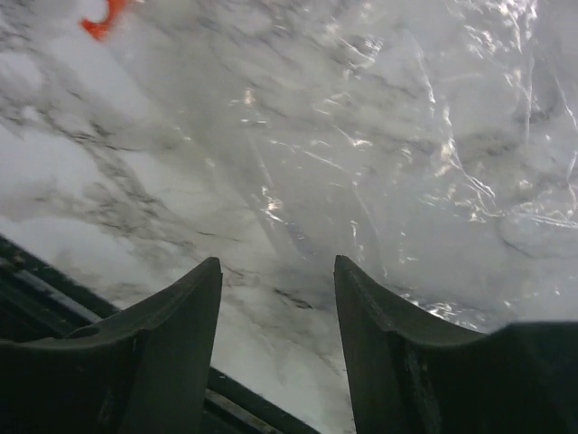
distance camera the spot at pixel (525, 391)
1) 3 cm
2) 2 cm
1)
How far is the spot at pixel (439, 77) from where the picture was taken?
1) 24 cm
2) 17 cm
2)
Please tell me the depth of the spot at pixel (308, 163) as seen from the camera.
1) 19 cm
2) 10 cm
1)
